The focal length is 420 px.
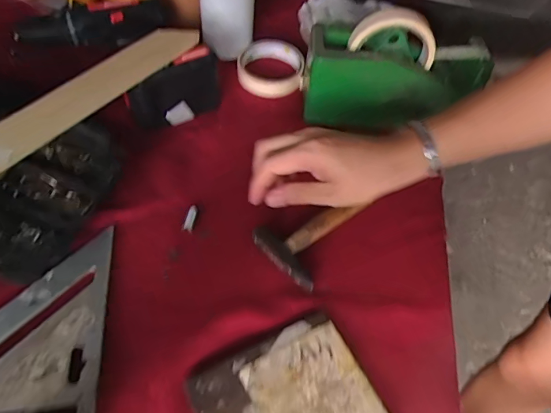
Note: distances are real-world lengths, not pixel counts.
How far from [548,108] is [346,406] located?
0.953ft

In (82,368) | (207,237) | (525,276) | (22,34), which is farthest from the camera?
(525,276)

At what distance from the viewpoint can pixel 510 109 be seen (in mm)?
348

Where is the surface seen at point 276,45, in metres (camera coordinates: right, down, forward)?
(0.001, -0.222, 0.573)

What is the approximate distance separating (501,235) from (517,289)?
0.183m

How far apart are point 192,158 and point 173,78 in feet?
0.290

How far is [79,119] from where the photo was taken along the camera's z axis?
0.385m

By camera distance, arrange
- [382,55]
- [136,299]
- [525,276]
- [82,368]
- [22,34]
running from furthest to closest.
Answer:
[525,276], [22,34], [382,55], [136,299], [82,368]

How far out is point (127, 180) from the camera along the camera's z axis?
41.2 centimetres

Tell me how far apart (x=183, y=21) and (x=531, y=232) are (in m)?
1.279

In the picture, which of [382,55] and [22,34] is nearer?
[382,55]

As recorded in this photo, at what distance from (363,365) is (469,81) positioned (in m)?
0.331

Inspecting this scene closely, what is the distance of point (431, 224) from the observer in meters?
0.435

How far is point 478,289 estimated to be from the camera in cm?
126.5

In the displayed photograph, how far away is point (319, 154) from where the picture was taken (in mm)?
349

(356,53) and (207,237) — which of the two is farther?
(356,53)

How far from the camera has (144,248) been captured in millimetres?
397

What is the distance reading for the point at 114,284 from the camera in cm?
37.2

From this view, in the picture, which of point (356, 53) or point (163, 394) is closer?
point (163, 394)

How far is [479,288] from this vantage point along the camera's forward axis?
4.152 ft

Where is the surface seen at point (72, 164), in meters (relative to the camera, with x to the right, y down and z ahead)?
(-0.213, -0.045, 0.437)

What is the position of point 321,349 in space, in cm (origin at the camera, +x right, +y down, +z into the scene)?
(3.8, 11.7, 34.1)

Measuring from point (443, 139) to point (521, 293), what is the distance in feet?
3.591
